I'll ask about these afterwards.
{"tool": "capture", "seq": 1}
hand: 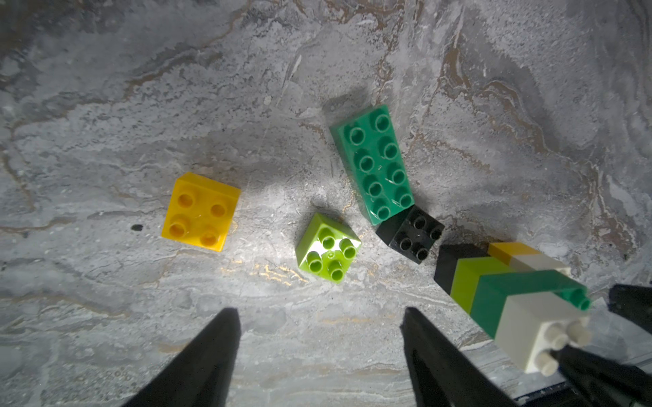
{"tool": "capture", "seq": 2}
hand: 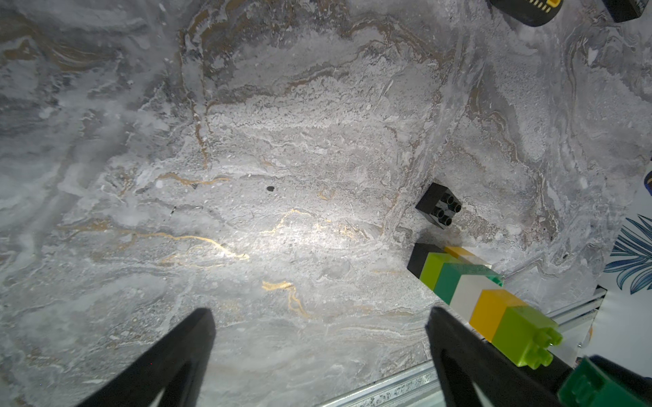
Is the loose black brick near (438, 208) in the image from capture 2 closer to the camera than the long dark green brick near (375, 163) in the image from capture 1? Nope
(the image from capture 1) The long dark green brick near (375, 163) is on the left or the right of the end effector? right
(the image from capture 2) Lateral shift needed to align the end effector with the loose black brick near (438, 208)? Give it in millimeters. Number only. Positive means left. -118
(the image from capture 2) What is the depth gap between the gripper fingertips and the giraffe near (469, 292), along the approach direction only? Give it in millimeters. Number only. 78
